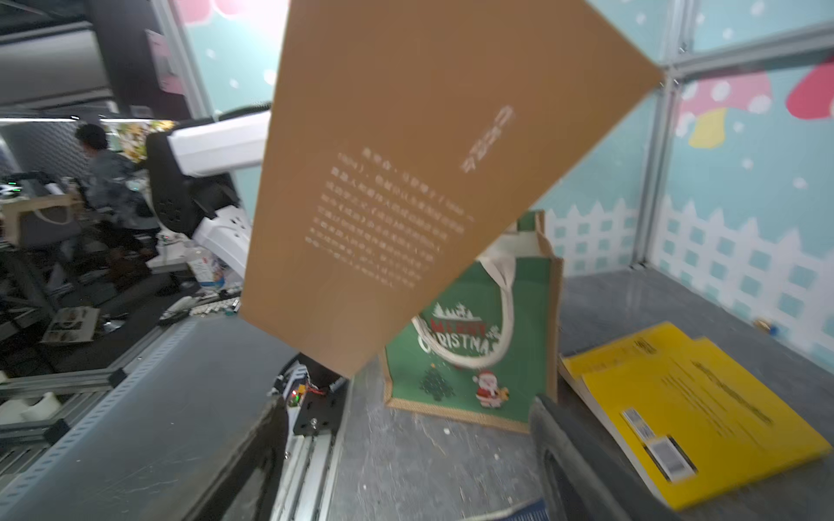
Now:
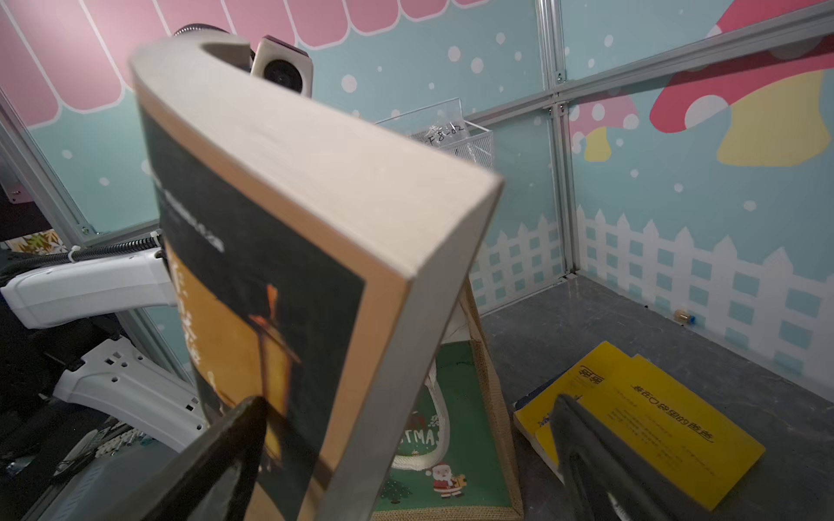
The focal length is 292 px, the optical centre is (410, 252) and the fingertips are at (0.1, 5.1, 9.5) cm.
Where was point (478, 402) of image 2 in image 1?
[541, 319]
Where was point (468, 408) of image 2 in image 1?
[530, 324]
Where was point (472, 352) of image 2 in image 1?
[550, 269]
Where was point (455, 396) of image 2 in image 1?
[521, 310]
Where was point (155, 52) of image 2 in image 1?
out of view
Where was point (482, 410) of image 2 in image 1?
[543, 328]
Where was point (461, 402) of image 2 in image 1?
[527, 320]
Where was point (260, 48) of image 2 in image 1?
out of view
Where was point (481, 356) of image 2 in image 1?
[558, 275]
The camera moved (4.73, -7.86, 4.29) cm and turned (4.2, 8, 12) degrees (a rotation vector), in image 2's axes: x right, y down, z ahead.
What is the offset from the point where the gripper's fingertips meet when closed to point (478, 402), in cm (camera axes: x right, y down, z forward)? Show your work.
In image 1: (541, 319)
Lens distortion: small
With the camera's turn undone = (541, 319) rotated by (-4.2, -8, -12) degrees = (509, 314)
Shift in y = 314 − 402 = -88 px
Pixels from centre = 314 − 252 = 62 px
Depth = (focal length × move down − pixels from centre × move ahead) / shift = (292 × (-7.86) − 62 × 4.29) / (-88) = (-2295.12 − 265.98) / (-88) = -2561.1 / (-88) = 29.1 cm
Right of the camera ≈ 6.8 cm
Down from the camera ≈ 14.0 cm
Offset = (right, down, depth) − fingertips = (6.8, 14.0, 29.1) − (0.1, 5.1, 9.5) = (6.7, 8.9, 19.6) cm
Would closing now pinch that exact spot? no
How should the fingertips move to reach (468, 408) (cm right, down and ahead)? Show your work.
In image 1: (530, 324)
Lens distortion: small
With the camera's turn undone = (530, 324) rotated by (-4.2, -8, -12) degrees = (500, 321)
Shift in y = 321 − 408 = -87 px
Pixels from centre = 321 − 252 = 69 px
Depth = (focal length × move down − pixels from centre × move ahead) / shift = (292 × (-7.86) − 69 × 4.29) / (-87) = (-2295.12 − 296.01) / (-87) = -2591.13 / (-87) = 29.8 cm
Right of the camera ≈ 6.0 cm
Down from the camera ≈ 14.9 cm
Offset = (right, down, depth) − fingertips = (6.0, 14.9, 29.8) − (0.1, 5.1, 9.5) = (5.9, 9.8, 20.3) cm
Would closing now pinch that exact spot? no
